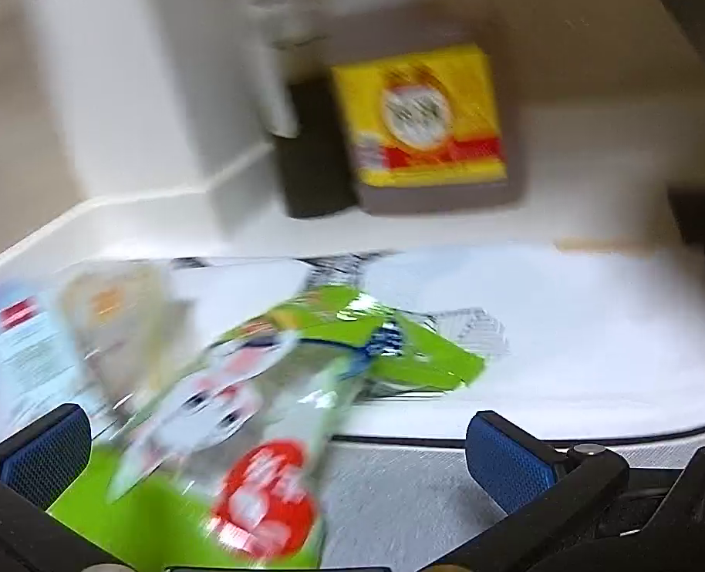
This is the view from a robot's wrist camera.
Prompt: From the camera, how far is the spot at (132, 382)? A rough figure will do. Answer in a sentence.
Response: The camera sees the spot at (132, 382) at a depth of 30 cm.

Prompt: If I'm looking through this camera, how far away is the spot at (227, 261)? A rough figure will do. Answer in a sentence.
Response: Seen from the camera, the spot at (227, 261) lies at a depth of 41 cm.

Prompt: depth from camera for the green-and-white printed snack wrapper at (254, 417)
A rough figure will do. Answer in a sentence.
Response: The estimated depth of the green-and-white printed snack wrapper at (254, 417) from the camera is 21 cm.

